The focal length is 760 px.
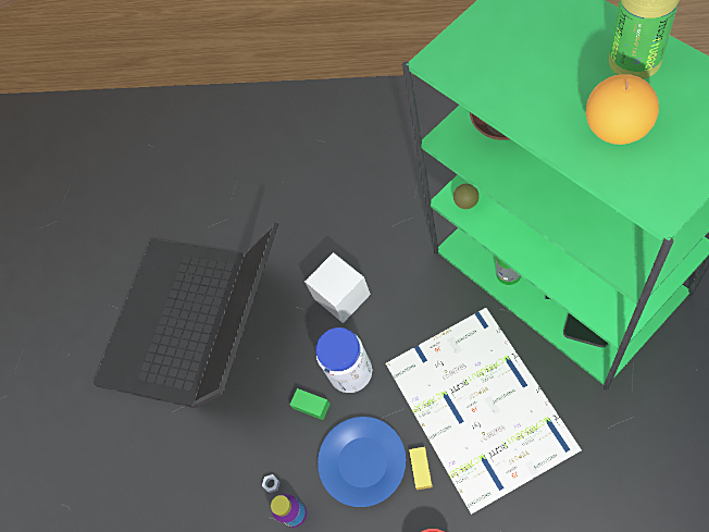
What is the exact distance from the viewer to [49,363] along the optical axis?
1485mm

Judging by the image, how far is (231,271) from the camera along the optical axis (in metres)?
1.49

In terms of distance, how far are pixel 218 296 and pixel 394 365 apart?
373 millimetres

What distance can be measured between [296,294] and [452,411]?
1.234 ft

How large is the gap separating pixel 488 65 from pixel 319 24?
5.773 ft

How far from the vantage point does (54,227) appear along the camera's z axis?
5.342ft

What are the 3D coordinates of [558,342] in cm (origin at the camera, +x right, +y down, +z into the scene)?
(35.6, 13.3, 132.2)

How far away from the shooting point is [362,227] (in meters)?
1.50

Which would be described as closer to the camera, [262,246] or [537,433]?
[537,433]

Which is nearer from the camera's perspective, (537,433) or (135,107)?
(537,433)

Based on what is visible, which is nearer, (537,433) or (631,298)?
(631,298)

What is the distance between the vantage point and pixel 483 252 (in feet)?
4.66

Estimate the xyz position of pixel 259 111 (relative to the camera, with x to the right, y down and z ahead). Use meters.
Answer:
(-0.210, -0.341, 1.673)

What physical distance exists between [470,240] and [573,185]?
39.6 cm

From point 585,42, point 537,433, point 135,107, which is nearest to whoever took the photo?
point 585,42

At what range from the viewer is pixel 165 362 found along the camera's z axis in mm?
1429

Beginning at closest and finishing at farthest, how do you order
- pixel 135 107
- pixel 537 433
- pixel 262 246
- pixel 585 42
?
pixel 585 42 < pixel 537 433 < pixel 262 246 < pixel 135 107

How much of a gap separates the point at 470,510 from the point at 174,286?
703 millimetres

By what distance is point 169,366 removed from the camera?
142.6cm

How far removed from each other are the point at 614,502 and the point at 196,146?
109.3 cm

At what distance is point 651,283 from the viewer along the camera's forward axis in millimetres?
895

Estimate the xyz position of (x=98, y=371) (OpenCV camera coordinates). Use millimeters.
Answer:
(-488, 201, 1447)

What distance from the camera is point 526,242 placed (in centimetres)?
122.3
